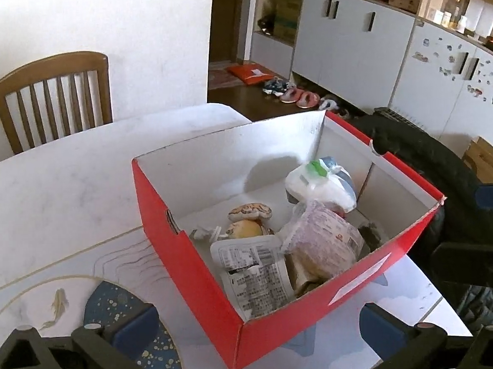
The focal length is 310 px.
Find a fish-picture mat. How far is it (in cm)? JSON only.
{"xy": [54, 307], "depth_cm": 27.7}
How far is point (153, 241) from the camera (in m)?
0.34
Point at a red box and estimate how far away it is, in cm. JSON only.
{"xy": [200, 271], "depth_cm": 22.0}
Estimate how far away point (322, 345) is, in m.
0.29
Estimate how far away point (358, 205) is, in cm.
42.7
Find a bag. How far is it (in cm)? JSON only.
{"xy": [321, 187], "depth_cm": 33.2}
